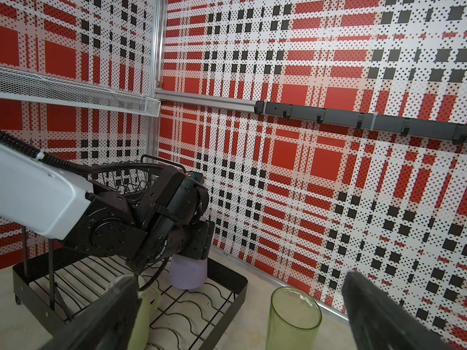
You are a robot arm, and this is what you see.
<question>For alignment with the mug seen at x=149, y=295, would you move the gripper left or right? Use a full sentence.</question>
<answer>From the hand's current position, the mug seen at x=149, y=295 is to the left.</answer>
<question>gripper pushed 30 cm where it points... still short of the mug seen at x=149, y=295? Return a boolean.</question>
<answer>False</answer>
<question>Point the gripper at the mug seen at x=149, y=295: going by the camera picture, up or down? Use a full sentence.</question>
<answer>Aiming the end effector at the mug seen at x=149, y=295 requires, in the camera image, a move down.</answer>
